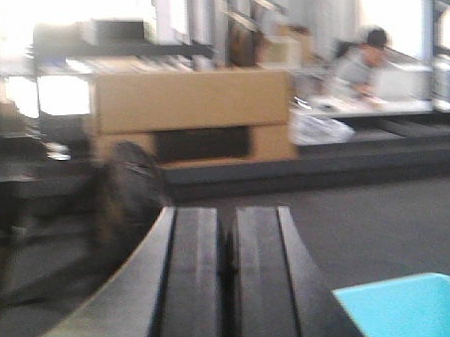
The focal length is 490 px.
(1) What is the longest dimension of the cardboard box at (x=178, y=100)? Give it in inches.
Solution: The actual length of the cardboard box at (x=178, y=100) is close to 18.2 in.
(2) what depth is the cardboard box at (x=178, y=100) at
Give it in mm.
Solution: Relative to the camera, the cardboard box at (x=178, y=100) sits at a depth of 1121 mm.
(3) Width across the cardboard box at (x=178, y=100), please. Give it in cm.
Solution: Side to side, the width of the cardboard box at (x=178, y=100) is about 12.9 cm.
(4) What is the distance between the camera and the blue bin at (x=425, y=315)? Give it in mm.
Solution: The camera sees the blue bin at (x=425, y=315) at a depth of 577 mm.
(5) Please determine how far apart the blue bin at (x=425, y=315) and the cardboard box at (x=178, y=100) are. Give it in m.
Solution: The vector from the blue bin at (x=425, y=315) to the cardboard box at (x=178, y=100) has a length of 0.684 m.
